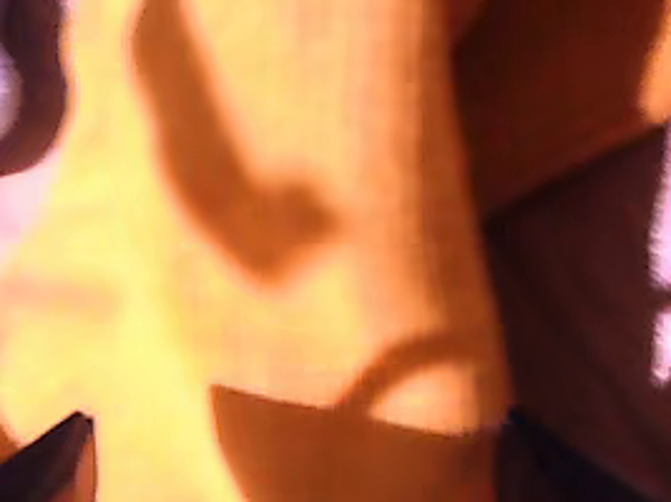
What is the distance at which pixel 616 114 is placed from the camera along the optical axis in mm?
153

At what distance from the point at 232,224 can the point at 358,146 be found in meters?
0.020

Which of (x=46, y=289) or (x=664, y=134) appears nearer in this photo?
(x=664, y=134)

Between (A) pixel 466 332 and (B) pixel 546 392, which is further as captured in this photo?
(B) pixel 546 392

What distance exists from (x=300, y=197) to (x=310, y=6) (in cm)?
2.2

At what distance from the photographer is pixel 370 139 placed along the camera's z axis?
126 millimetres

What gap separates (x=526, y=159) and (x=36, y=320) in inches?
3.10

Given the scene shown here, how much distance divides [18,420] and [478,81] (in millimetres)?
89

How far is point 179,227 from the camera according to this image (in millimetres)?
141

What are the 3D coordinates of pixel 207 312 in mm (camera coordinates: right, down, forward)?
(-16, 8, 142)

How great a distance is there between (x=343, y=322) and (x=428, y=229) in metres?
0.015

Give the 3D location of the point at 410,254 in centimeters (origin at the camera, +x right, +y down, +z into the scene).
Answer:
(0.8, 0.0, 12.9)

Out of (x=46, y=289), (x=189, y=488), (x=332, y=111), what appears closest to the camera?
(x=332, y=111)

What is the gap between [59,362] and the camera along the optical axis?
0.173 metres

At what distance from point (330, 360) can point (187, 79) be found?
38 mm

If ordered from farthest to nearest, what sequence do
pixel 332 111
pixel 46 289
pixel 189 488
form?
1. pixel 46 289
2. pixel 189 488
3. pixel 332 111

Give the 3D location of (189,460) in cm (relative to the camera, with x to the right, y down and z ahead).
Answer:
(-1.9, 2.8, 15.0)

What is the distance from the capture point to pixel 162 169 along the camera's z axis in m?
0.142

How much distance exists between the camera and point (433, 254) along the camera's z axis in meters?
0.130

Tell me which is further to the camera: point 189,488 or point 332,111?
point 189,488

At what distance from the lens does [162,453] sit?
0.156m

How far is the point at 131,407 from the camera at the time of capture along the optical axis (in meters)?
0.162

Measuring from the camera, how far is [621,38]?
0.501 ft
